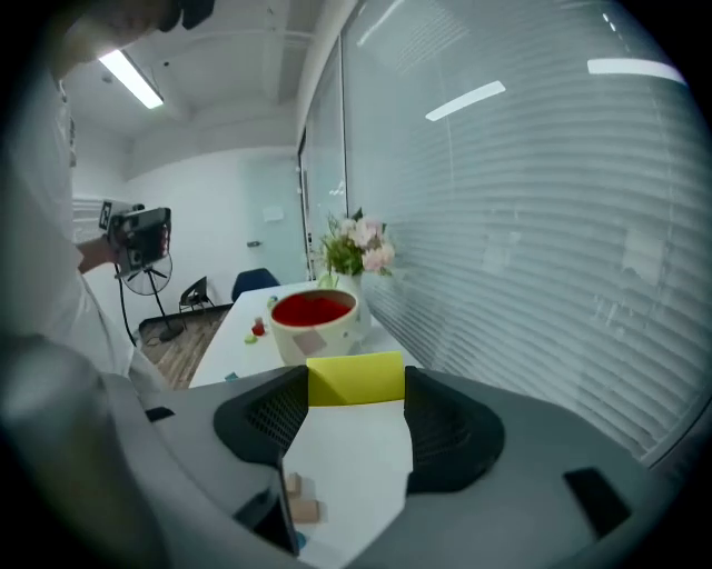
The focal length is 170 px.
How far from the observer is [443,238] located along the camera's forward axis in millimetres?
352

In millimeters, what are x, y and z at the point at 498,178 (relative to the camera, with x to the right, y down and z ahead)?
(238, -178, 205)

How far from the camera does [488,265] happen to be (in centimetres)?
26.4

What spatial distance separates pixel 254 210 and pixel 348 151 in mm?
2127

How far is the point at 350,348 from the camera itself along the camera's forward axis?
295 millimetres

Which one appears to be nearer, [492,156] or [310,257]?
[492,156]

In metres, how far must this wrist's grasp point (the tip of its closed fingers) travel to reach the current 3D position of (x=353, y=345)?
0.201

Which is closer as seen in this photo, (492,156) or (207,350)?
(492,156)

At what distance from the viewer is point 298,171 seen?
7.245ft

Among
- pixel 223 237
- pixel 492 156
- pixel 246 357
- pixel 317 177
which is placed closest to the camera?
pixel 492 156

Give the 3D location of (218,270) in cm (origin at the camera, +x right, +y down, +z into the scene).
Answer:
(-214.6, -20.5, 216.7)

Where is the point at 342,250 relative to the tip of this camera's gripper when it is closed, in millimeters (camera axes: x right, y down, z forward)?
(-29, -131, 282)

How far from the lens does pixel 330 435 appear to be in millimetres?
241

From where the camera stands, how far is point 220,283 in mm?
2229

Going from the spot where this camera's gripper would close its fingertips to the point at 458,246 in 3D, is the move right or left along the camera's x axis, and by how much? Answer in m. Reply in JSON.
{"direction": "right", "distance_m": 0.220}

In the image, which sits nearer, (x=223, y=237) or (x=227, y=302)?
(x=223, y=237)

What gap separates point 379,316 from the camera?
2.308 ft

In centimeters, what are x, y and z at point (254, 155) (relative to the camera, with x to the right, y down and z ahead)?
(-152.0, -190.1, 188.6)

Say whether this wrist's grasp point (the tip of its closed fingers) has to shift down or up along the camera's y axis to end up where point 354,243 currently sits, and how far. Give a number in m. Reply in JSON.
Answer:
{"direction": "up", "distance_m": 0.142}

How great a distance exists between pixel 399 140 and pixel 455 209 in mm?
282

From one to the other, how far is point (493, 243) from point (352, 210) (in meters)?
0.628

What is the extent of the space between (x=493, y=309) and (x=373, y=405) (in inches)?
11.90

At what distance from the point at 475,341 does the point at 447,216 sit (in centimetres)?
28.0

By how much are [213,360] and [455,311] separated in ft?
2.244

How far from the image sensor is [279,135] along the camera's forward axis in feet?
6.308

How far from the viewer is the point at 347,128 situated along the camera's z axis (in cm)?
63.1

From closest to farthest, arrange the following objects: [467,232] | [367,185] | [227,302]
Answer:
[467,232]
[367,185]
[227,302]
